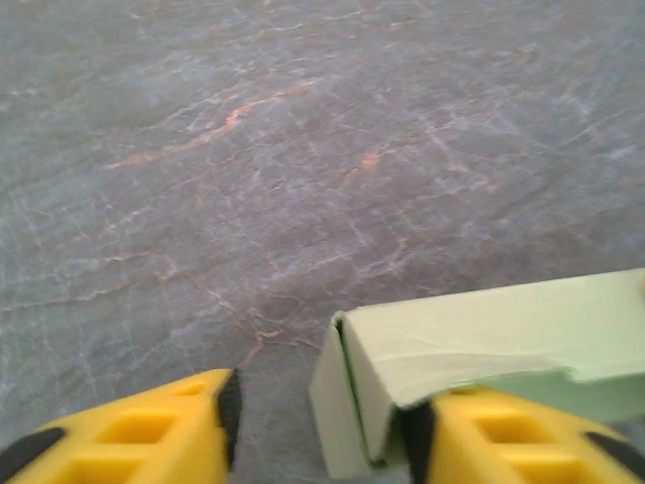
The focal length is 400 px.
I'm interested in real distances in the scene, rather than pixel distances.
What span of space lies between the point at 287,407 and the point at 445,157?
212 mm

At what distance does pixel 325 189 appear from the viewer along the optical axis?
27.4cm

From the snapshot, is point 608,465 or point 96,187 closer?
point 608,465

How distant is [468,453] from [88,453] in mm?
60

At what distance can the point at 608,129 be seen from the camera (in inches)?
13.01

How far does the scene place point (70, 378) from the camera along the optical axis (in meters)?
0.19

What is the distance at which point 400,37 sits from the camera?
1.299 ft

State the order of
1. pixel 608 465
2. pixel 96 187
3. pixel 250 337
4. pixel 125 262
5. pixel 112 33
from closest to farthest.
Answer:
1. pixel 608 465
2. pixel 250 337
3. pixel 125 262
4. pixel 96 187
5. pixel 112 33

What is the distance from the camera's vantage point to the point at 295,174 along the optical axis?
28.0 cm

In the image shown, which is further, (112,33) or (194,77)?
(112,33)

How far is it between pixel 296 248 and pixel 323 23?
0.28 meters

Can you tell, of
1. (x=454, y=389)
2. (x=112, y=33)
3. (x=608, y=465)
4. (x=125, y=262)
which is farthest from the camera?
(x=112, y=33)

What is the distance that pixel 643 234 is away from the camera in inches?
10.48

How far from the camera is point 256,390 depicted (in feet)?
0.64

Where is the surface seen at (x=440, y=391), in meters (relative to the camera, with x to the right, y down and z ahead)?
(0.025, 0.030, 0.080)

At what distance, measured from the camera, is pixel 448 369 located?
8.5cm

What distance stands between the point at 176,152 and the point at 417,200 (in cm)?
17.5

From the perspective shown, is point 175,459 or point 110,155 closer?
point 175,459

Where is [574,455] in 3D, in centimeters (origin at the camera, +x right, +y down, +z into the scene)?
(3.8, 3.1, 5.7)

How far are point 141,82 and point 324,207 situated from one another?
0.20 meters

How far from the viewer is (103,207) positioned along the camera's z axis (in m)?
0.25

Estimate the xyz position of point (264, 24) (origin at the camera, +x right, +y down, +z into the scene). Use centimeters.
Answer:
(-5.3, -22.0, 39.7)

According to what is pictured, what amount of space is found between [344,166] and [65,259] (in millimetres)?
188
